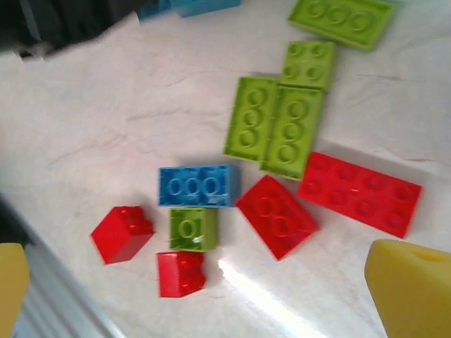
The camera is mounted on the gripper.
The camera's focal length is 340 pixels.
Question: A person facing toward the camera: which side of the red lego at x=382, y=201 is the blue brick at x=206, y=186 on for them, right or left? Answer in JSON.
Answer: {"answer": "right"}

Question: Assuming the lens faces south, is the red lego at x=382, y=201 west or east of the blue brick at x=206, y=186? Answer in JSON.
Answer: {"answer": "west"}

